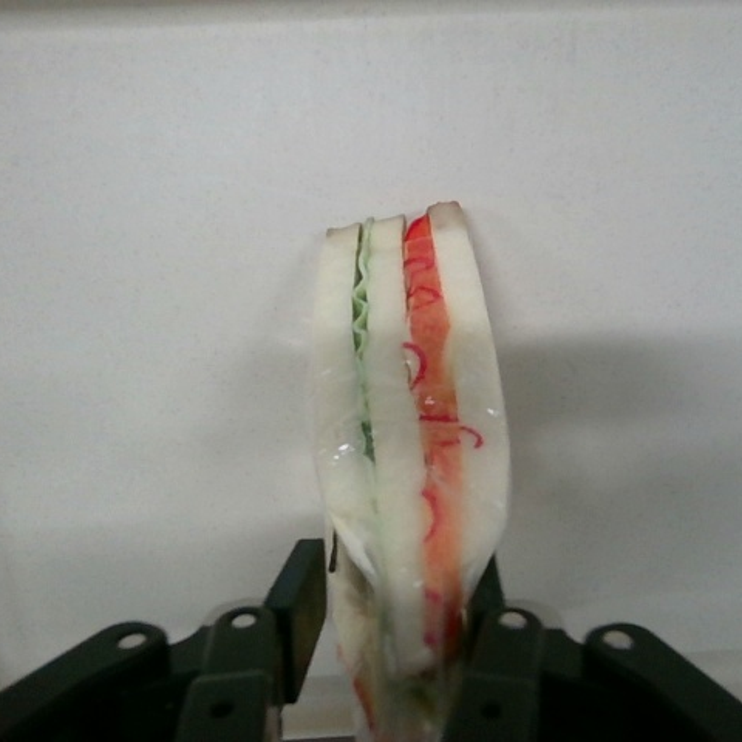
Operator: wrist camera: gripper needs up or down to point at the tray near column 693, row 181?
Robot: The answer is up.
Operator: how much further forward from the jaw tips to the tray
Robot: Around 2.2 inches to go.
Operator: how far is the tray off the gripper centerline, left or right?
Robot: Approximately 3.8 inches right.
